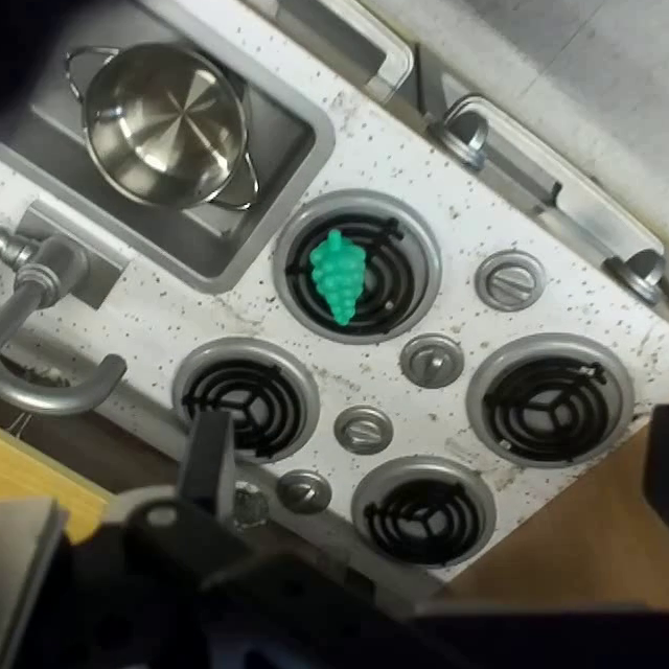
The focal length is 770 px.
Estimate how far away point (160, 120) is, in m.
0.614
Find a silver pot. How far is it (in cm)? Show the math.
Location: (164, 111)
Opposite edges: (157, 43), (165, 205)
Span in the image = √((165 − 157)² + (205 − 43)²) = 162 px
True span ≈ 12.5 cm
Distance from the camera = focal length × true span ÷ span in the image = 770 × 12.5 ÷ 162 = 59.4 cm
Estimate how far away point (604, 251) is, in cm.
67.4
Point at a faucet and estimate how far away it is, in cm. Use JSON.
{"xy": [52, 264], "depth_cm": 59.9}
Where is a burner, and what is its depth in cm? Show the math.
Location: (377, 223)
Opposite edges: (276, 267), (438, 267)
Span in the image = 438 − 276 = 162 px
True span ≈ 12.7 cm
Distance from the camera = focal length × true span ÷ span in the image = 770 × 12.7 ÷ 162 = 60.4 cm
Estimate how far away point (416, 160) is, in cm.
56.7
